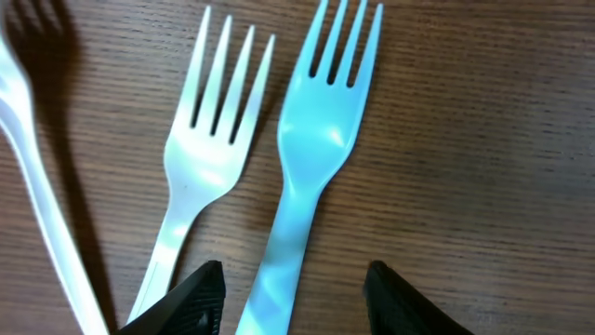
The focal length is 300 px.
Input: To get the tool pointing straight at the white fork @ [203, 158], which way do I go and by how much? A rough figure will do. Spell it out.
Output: left three centimetres, up three centimetres
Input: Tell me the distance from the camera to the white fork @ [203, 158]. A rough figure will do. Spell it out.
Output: ten centimetres
